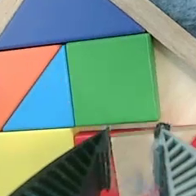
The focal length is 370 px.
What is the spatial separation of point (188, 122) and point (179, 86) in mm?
16

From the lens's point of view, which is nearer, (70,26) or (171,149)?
(171,149)

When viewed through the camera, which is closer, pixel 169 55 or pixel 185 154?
pixel 185 154

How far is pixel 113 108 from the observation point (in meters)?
0.150

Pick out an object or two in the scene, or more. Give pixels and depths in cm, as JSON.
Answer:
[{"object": "yellow triangle", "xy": [11, 154], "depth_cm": 16.8}, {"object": "light blue triangle", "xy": [47, 103], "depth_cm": 15.8}, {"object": "square wooden tray", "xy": [195, 52], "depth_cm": 13.9}, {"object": "dark blue triangle", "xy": [63, 4], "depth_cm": 15.1}, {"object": "green square", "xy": [113, 78], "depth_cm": 14.8}]

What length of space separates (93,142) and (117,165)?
34 millimetres

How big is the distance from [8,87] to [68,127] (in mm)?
32

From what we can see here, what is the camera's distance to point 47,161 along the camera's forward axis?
0.537 ft

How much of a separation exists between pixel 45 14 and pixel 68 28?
0.012 m

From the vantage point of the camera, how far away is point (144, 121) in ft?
0.487

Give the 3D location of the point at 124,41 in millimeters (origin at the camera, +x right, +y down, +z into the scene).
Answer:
(11, -22, 145)

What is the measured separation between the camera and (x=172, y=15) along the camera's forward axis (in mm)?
147

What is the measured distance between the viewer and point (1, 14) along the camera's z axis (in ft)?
0.526

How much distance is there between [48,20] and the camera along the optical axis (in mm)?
154

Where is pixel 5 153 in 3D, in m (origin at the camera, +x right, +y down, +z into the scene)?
(-0.041, 0.024, 0.168)

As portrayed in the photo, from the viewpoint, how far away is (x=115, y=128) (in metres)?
0.153

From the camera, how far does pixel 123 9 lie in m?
0.145

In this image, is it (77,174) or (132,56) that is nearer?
(77,174)
